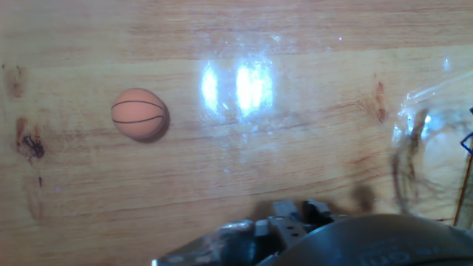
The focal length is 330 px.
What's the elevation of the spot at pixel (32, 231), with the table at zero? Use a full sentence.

The spot at pixel (32, 231) is 0.0 cm above the table.

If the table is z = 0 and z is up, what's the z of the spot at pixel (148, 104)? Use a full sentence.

The spot at pixel (148, 104) is 5.2 cm above the table.

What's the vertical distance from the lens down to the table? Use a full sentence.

The camera is 42.8 cm above the table.

